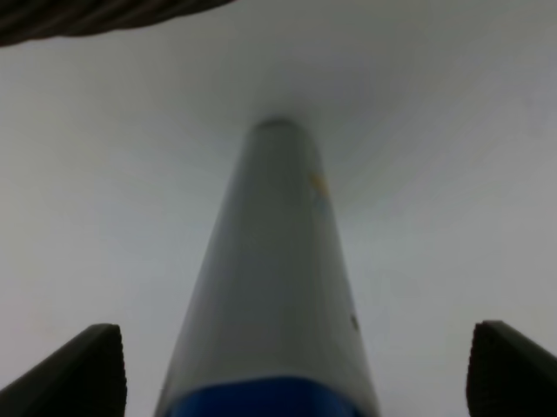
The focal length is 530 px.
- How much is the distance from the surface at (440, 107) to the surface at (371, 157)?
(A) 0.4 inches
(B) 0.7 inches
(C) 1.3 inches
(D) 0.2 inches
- C
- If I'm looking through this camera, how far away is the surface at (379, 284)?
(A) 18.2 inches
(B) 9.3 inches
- B
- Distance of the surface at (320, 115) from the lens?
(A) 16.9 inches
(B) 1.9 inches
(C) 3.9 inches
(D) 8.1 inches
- D
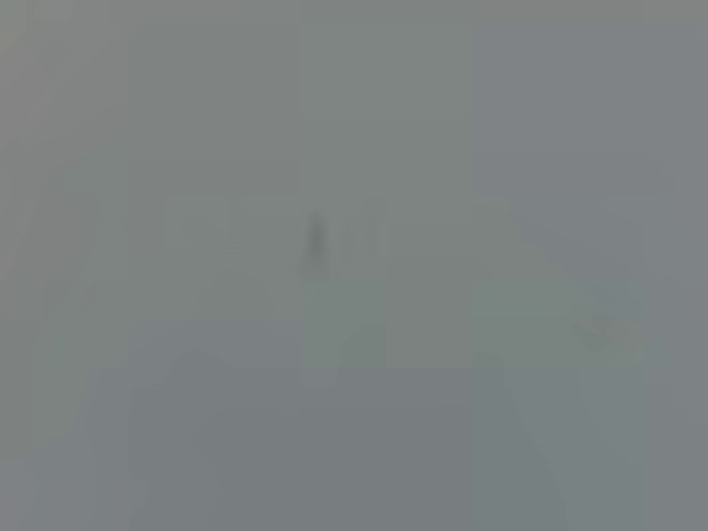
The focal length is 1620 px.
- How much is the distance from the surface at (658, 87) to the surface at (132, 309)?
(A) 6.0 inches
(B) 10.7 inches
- A
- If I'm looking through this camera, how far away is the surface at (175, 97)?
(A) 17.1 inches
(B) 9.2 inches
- A
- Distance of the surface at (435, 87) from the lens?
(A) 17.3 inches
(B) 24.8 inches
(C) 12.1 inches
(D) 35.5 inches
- A
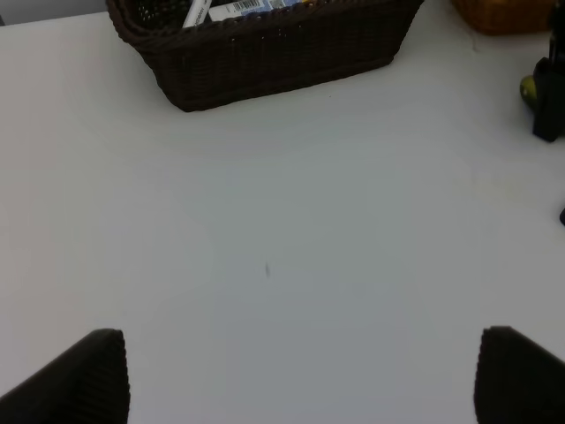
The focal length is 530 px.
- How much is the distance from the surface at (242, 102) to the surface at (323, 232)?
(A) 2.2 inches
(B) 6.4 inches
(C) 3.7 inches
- B
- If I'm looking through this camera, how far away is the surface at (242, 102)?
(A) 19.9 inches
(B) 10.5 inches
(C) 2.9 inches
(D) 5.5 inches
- A
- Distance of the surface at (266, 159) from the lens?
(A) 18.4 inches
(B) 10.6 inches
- A
